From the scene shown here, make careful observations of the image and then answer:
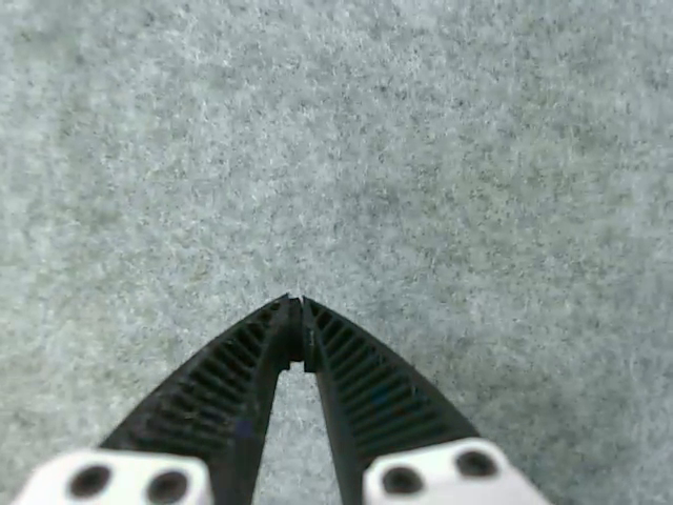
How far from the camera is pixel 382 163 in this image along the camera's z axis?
154 mm

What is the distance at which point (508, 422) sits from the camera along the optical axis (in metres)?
0.16

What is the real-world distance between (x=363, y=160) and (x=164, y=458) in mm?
105

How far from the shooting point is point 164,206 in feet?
0.50

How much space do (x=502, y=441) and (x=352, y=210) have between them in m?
0.09

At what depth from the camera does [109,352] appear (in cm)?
15.5

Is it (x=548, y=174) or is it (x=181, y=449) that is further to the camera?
(x=548, y=174)

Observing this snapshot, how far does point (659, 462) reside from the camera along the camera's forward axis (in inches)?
6.56

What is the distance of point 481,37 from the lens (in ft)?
0.50

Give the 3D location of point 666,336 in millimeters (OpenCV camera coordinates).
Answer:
(115, 31, 163)

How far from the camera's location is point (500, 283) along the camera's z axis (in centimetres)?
15.9

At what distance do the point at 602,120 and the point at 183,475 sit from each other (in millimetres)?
158

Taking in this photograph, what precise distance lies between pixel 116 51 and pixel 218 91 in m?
0.03

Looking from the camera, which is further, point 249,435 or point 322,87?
point 322,87

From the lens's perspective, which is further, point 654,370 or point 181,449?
point 654,370

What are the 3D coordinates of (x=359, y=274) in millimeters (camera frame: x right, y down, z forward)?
(9, 9, 156)

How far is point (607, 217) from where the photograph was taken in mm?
159

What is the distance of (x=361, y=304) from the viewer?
0.515 feet

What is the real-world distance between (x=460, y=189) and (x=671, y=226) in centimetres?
7.4

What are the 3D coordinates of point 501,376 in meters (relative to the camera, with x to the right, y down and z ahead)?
(0.057, 0.044, 0.161)

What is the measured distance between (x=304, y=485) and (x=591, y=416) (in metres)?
0.10
